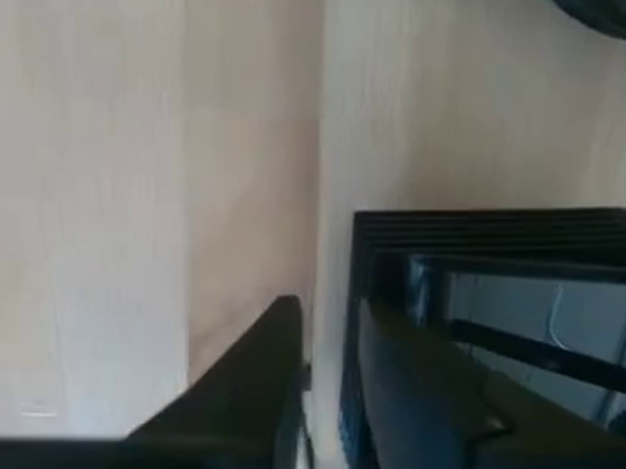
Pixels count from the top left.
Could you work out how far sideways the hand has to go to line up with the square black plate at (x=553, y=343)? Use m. The horizontal offset in the image from the tool tip to the square black plate at (x=553, y=343) is 0.05 meters to the right.
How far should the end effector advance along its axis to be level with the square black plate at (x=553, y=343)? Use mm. Measured along the approach axis, the fingertips are short of the square black plate at (x=553, y=343) by 11 millimeters.
